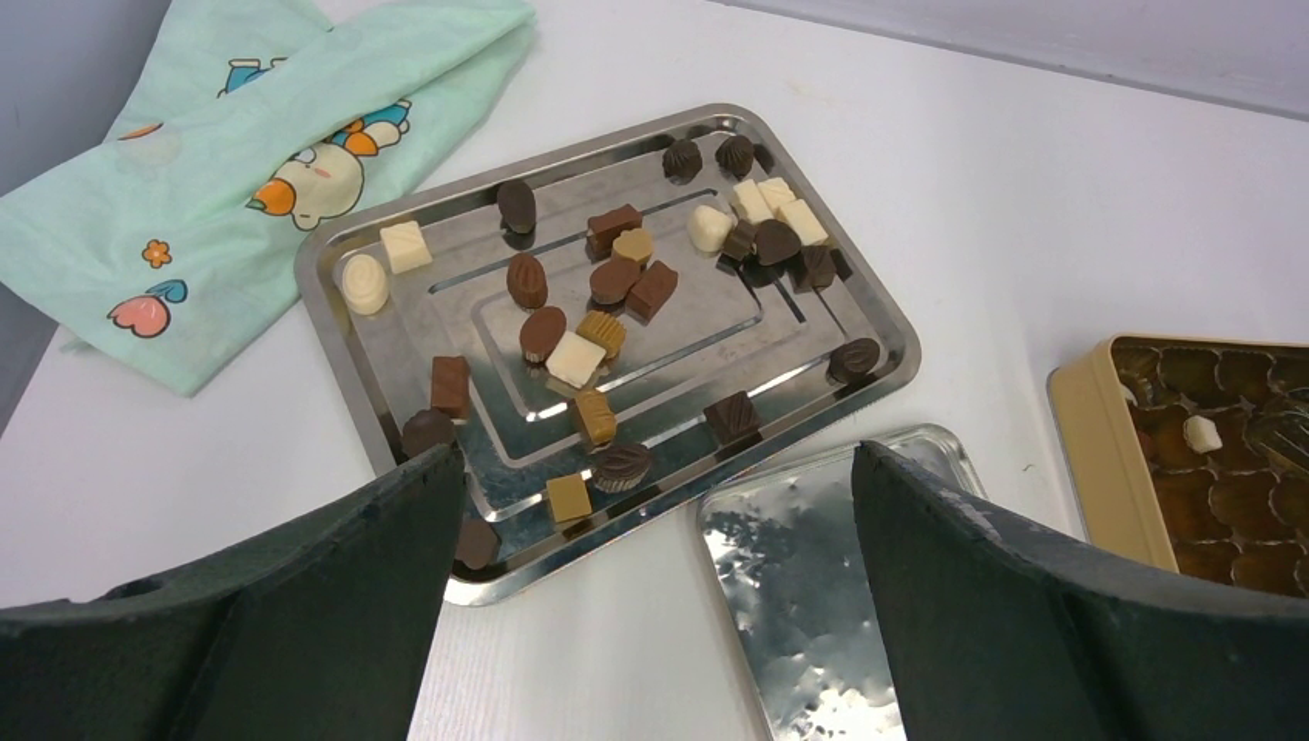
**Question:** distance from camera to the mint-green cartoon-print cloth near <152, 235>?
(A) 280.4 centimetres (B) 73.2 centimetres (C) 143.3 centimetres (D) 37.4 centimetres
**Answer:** D

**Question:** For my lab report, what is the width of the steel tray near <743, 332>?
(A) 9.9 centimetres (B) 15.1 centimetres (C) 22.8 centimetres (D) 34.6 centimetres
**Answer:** D

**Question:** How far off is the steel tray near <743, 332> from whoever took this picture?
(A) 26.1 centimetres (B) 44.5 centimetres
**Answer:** B

